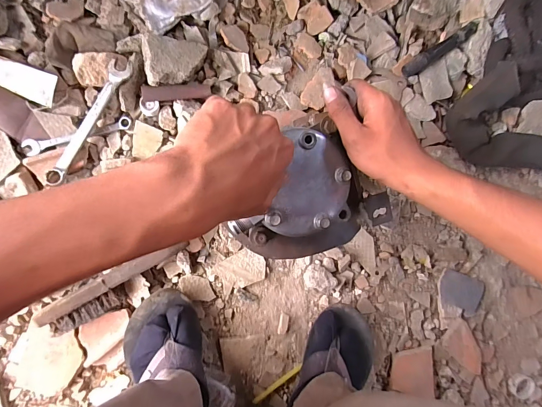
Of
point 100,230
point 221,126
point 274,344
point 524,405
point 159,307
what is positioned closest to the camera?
point 100,230

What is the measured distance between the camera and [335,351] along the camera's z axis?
1.584 ft

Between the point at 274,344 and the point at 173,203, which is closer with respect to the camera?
the point at 173,203

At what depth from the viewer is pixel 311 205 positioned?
34.6 centimetres

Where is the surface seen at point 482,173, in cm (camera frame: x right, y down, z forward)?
(38.1, -5.4, 58.0)

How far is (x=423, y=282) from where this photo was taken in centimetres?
56.4

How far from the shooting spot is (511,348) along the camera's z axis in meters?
0.59

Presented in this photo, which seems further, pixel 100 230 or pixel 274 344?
pixel 274 344

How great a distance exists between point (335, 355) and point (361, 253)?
0.17 metres

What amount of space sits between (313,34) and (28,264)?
0.54 m

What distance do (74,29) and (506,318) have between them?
2.823ft

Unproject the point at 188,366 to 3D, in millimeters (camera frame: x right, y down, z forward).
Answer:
(-113, 222, 439)

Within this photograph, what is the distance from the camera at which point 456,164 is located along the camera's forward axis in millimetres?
555

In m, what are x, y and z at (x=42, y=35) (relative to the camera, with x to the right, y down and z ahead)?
(-0.339, -0.250, 0.477)

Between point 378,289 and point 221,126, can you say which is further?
point 378,289

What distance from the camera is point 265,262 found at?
20.73 inches

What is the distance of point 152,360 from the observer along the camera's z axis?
1.471 ft

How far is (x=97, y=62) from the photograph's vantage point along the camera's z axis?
47.3 centimetres

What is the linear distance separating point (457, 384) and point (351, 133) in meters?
0.52

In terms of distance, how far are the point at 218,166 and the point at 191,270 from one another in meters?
0.34

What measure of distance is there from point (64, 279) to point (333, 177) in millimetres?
257

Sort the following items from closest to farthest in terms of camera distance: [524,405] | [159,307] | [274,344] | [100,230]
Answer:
[100,230], [159,307], [274,344], [524,405]

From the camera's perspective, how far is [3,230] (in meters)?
0.15
